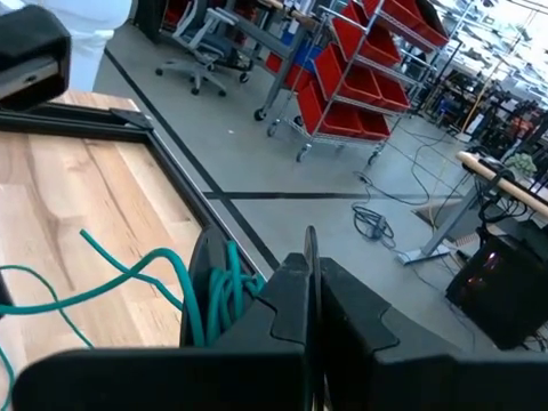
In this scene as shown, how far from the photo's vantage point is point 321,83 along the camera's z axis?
3023mm

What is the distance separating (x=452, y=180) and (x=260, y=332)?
5.016 meters

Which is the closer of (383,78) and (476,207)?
(476,207)

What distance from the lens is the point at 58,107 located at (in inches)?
22.76

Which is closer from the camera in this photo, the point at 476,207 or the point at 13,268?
the point at 13,268

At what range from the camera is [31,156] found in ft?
1.599

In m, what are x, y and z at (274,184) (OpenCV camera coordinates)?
(0.004, -0.146, 2.563)

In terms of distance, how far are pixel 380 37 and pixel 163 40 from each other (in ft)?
8.627

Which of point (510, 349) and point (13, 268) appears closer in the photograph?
point (13, 268)

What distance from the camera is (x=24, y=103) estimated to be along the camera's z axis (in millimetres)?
199

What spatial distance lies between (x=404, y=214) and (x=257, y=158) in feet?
4.513

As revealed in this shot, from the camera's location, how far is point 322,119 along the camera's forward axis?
3.002 metres

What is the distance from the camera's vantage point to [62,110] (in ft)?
1.907

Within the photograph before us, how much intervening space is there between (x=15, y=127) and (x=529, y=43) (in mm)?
5838

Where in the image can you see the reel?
[308, 246]

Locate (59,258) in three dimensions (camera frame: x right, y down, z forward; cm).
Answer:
(-21.9, 5.4, 37.7)

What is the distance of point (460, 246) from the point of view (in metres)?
3.030

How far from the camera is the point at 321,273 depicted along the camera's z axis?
3.56 inches
